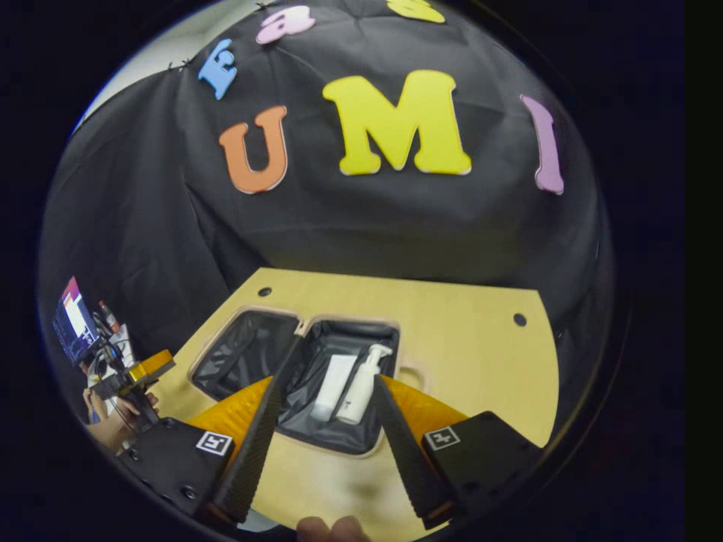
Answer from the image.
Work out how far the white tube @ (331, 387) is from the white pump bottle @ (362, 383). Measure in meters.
0.064 m
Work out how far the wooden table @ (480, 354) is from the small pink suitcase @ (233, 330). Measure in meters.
0.657 m
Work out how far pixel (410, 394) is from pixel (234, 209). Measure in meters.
0.936 m
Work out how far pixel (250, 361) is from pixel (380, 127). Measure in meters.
0.757 m
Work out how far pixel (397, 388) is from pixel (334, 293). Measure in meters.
0.623 m
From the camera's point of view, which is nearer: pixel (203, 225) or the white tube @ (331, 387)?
the white tube @ (331, 387)
